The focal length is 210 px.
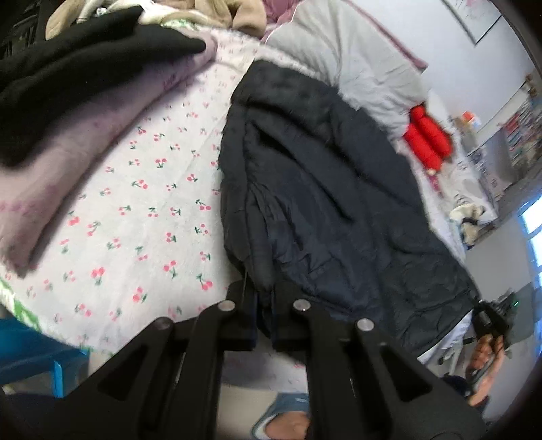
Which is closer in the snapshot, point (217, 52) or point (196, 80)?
point (196, 80)

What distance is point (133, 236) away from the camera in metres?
0.181

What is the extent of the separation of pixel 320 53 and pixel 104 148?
0.768 metres

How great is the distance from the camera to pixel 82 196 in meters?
0.169

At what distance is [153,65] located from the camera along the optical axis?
0.723 feet

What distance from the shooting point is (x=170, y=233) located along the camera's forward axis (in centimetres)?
20.4

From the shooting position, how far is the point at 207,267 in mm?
208

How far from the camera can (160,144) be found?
0.247 metres

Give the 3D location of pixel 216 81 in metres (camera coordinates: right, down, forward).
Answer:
(-0.098, -0.285, 0.373)

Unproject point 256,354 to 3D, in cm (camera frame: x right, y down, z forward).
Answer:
(-0.7, 14.8, 18.8)

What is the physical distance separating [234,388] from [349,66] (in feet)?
3.241

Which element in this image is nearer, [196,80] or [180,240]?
[180,240]

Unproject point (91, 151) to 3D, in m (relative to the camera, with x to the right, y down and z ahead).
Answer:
(-0.190, -0.071, 0.168)

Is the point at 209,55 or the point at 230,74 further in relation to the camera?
the point at 230,74

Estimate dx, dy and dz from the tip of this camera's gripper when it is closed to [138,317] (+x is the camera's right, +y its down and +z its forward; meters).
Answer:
(-0.114, 0.059, 0.021)

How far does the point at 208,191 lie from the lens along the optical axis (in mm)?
252

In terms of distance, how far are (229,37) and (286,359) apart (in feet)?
2.282

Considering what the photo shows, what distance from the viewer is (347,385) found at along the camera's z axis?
1.58 inches

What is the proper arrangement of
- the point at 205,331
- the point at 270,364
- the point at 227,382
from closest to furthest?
the point at 205,331, the point at 227,382, the point at 270,364

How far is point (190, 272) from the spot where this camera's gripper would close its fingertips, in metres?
0.101

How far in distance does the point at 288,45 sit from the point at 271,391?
910 millimetres

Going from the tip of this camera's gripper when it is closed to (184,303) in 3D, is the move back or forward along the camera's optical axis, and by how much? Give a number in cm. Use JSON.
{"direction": "forward", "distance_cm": 4.9}

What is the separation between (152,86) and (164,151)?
113 mm

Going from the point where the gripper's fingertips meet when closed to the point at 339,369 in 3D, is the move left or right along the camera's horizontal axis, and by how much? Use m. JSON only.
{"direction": "right", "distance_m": 0.023}

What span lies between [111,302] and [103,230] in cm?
7.2

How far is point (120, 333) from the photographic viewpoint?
137 millimetres

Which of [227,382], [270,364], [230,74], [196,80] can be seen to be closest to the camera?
[227,382]
